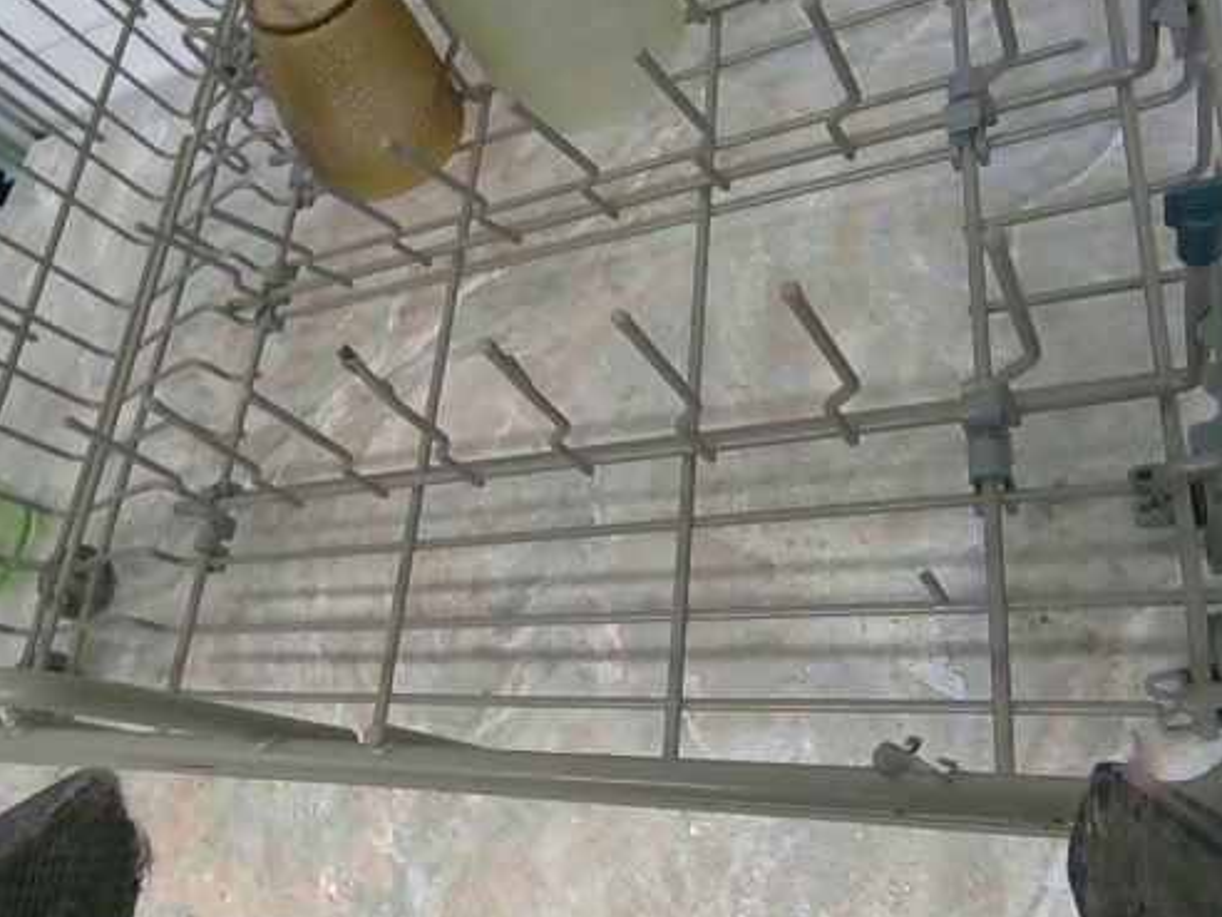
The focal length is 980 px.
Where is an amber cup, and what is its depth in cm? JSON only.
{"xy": [356, 65], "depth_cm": 36.1}
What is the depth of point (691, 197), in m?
0.394
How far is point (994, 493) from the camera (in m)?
0.257
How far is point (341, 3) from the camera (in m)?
0.347
